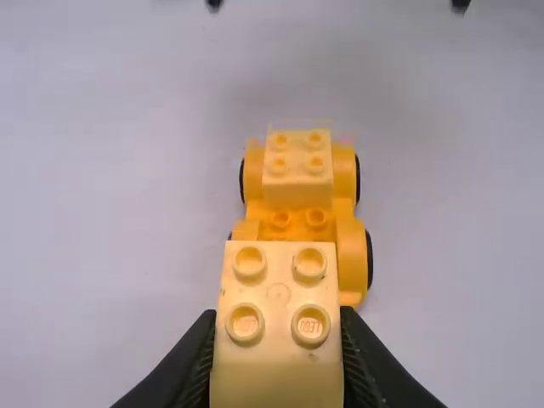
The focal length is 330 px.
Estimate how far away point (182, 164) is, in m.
0.215
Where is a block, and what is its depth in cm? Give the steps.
Pixel: (278, 342)
Edge pixels: (216, 324), (339, 324)
Size in the image = 339 - 216 = 123 px
Real size: about 3.1 cm
Depth = focal length * real size / size in the image = 330 * 3.1 / 123 = 8.3 cm
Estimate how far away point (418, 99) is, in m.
0.238
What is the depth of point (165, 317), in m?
0.151
